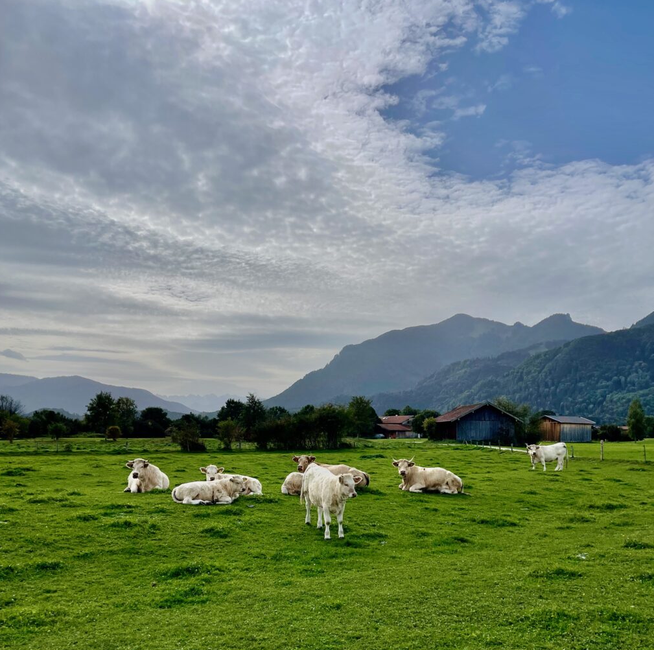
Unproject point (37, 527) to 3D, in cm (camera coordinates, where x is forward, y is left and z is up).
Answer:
(1345, 793, -556)

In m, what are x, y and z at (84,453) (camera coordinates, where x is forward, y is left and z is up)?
(44.37, 21.87, -11.62)

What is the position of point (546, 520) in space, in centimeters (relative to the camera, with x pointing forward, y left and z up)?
(1707, -759, -677)

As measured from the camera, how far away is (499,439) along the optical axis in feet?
235

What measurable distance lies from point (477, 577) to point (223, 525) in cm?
730

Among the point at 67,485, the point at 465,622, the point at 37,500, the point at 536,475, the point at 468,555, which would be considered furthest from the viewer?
the point at 536,475

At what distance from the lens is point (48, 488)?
21.8 meters

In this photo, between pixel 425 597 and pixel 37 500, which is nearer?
pixel 425 597

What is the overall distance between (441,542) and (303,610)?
6131 millimetres

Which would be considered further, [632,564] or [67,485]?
[67,485]

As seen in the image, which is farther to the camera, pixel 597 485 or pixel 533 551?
pixel 597 485

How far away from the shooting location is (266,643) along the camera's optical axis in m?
7.63

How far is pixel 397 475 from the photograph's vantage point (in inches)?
1082

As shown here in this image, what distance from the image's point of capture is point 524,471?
31.4 metres

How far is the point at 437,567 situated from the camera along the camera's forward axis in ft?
37.3

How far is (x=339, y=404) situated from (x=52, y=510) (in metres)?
51.6

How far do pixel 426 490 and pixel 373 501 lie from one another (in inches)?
151

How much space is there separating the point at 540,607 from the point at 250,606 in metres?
5.23

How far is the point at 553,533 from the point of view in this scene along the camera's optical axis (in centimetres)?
1506

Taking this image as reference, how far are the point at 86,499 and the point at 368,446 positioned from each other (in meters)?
45.9

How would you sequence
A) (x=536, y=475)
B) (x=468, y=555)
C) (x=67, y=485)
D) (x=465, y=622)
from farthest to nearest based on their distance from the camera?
(x=536, y=475) > (x=67, y=485) > (x=468, y=555) > (x=465, y=622)

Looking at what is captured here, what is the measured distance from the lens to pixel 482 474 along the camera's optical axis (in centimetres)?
2996

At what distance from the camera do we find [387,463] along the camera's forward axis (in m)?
36.5
